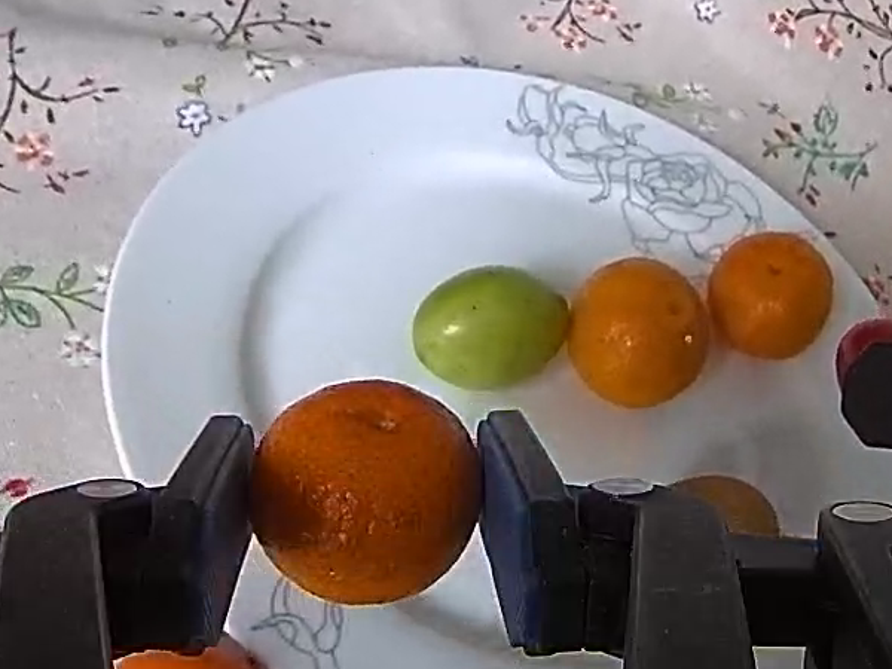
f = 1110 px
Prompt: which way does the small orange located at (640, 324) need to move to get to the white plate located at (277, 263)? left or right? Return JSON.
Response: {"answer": "left"}

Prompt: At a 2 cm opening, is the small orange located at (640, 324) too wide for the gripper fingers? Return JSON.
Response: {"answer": true}

